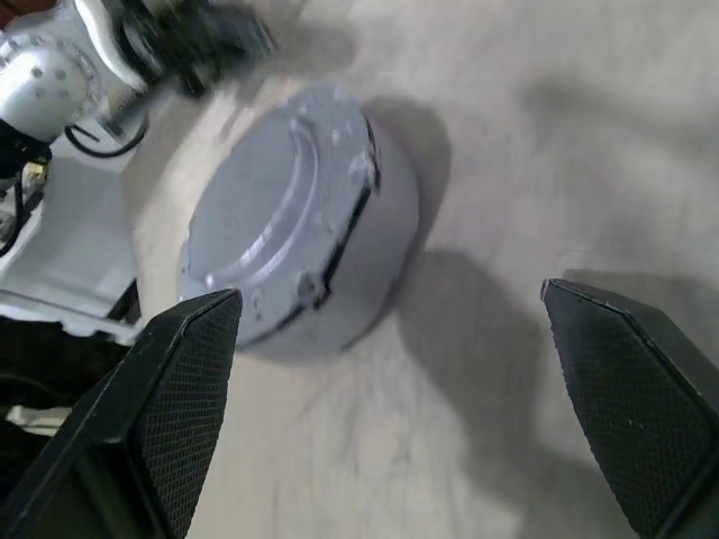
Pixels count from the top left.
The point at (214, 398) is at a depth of 8.2 cm.
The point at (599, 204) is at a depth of 11.1 cm.
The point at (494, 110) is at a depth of 14.1 cm.
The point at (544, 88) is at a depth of 13.2 cm.
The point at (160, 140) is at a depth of 33.5 cm.
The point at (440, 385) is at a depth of 12.3 cm.
